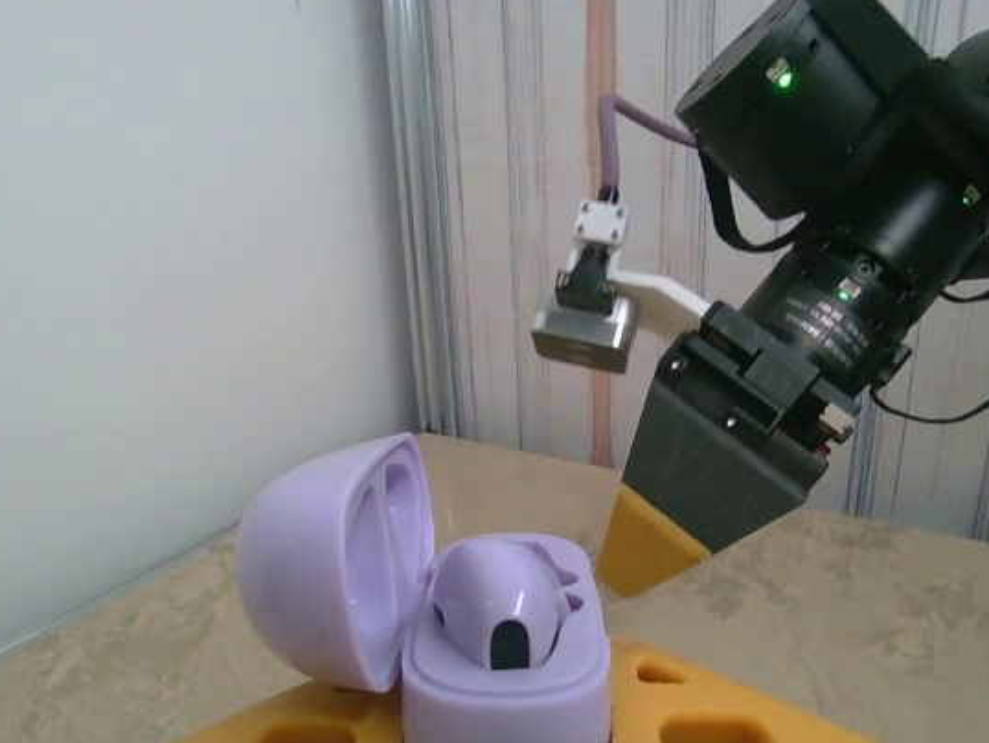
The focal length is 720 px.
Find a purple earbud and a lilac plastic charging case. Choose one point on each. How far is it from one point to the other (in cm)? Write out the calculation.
Purple earbud: at (497, 596), depth ~ 6.9 cm
Lilac plastic charging case: at (337, 567), depth ~ 6.6 cm
Difference across the image ~ 1.5 cm
Depth difference = 6.9 - 6.6 = 0.3 cm
Straight-line distance = sqrt(difference across the image**2 + depth difference**2) = sqrt(1.5**2 + 0.3**2) = 1.5 cm
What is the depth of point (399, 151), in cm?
91.8
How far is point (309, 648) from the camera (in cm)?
7.0
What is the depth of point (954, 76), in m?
0.245
